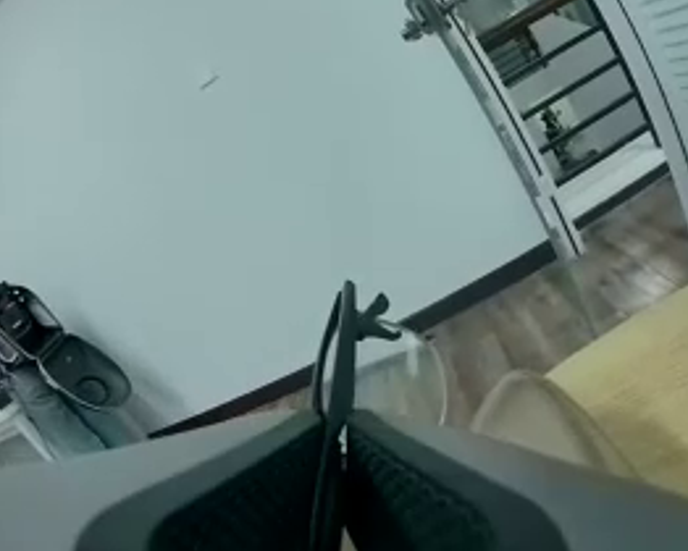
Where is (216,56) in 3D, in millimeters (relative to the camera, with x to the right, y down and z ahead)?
(-502, -849, 1360)

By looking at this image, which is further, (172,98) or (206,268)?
(206,268)

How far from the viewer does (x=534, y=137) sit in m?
1.652

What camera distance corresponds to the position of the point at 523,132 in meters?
1.386

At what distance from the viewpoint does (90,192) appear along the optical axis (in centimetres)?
162.9

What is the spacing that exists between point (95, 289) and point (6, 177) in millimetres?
787

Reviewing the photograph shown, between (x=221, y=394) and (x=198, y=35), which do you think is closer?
(x=198, y=35)

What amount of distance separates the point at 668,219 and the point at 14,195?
300.4 centimetres

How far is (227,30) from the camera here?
4.322 feet

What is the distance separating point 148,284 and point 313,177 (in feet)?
3.134

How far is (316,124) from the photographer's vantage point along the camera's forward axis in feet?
4.690

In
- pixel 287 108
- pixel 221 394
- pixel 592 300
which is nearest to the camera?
pixel 592 300

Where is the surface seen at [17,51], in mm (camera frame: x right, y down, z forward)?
(-1605, -1045, 1399)

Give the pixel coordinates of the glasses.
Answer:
(332, 345)

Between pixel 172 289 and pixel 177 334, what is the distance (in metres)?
0.239

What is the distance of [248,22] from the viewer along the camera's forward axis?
1.301m

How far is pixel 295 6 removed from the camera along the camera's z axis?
4.143ft

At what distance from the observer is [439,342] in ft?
5.165
